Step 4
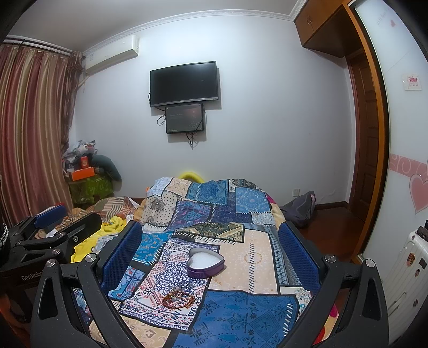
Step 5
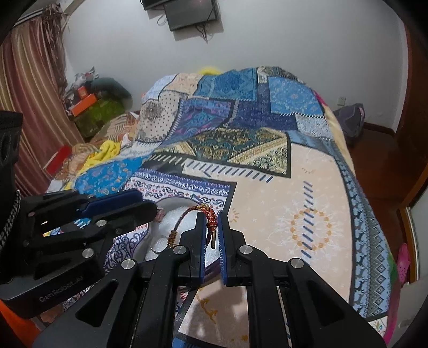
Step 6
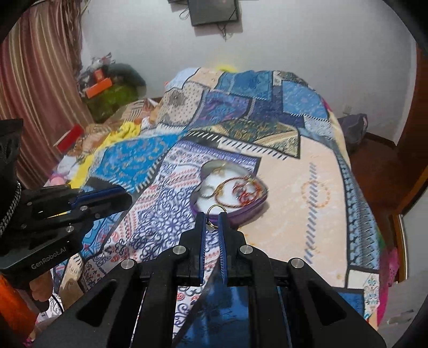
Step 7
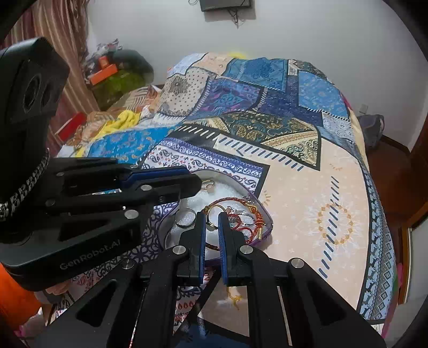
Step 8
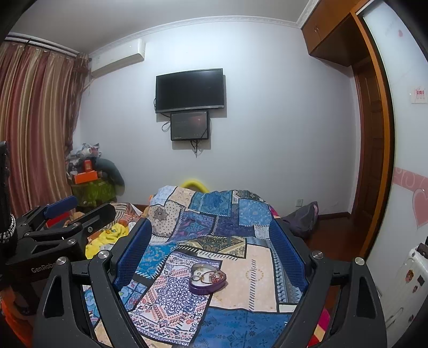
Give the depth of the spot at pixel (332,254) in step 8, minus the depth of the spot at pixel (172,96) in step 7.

1.9 ft

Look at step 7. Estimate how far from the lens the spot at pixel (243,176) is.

0.7 ft

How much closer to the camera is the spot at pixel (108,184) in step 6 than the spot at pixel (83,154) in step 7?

0.2 ft

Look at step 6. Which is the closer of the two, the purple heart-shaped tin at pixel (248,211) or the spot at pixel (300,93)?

the purple heart-shaped tin at pixel (248,211)

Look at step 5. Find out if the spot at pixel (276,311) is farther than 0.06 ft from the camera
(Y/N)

Y

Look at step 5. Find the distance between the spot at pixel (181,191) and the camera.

0.7 ft

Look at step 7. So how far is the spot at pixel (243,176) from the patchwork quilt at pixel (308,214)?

0.3 ft

